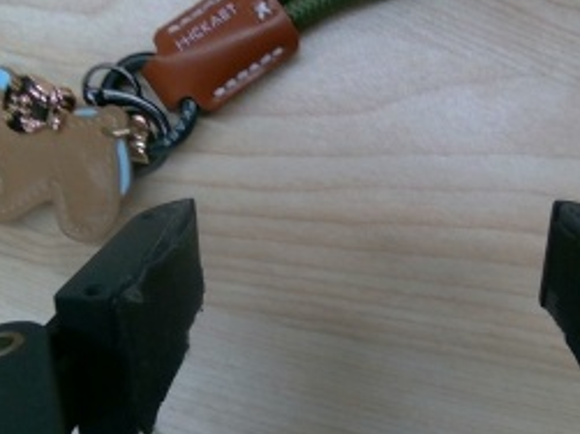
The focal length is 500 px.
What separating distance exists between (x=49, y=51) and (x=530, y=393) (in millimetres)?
168

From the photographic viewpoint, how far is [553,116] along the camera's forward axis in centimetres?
13.7

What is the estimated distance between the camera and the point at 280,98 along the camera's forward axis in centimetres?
14.0

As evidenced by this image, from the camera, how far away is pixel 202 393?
5.83 inches

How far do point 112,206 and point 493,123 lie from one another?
4.17 inches

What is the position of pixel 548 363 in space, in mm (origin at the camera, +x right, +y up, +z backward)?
(76, -43, -143)

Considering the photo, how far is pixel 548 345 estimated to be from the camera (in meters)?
0.143

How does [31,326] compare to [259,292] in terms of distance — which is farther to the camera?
[259,292]

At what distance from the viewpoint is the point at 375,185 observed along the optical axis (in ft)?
0.463

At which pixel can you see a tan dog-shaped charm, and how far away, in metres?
(40,165), 0.136 metres

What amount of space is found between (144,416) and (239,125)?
0.087m

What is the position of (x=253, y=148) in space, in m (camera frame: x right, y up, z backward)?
(-0.010, 0.019, -0.142)

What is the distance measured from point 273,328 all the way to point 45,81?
3.56 inches

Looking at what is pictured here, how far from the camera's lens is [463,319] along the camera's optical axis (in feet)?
0.469

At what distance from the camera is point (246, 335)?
146mm

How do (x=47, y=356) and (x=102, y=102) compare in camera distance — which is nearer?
(x=47, y=356)

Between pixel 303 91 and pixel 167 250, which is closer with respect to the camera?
pixel 167 250

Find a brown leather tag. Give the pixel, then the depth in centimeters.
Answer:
(225, 38), 12.8 centimeters

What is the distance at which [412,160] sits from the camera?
0.140m
